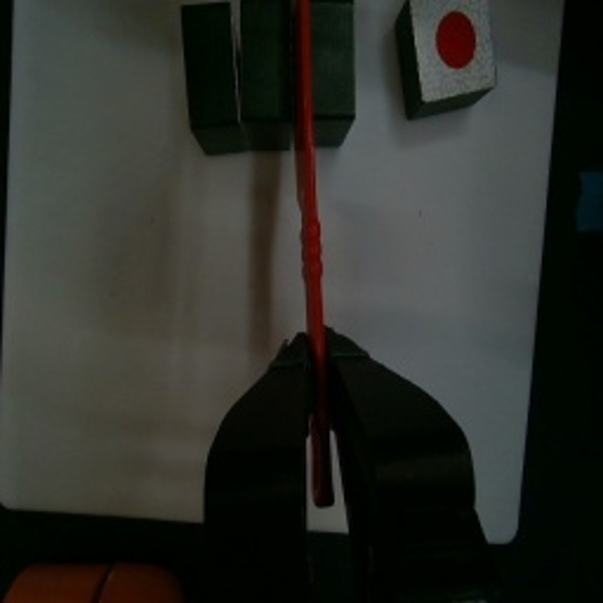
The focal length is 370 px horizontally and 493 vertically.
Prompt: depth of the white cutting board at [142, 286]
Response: Roughly 0.178 m

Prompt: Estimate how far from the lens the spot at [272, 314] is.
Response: Roughly 0.183 m

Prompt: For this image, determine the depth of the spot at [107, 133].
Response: Roughly 0.173 m

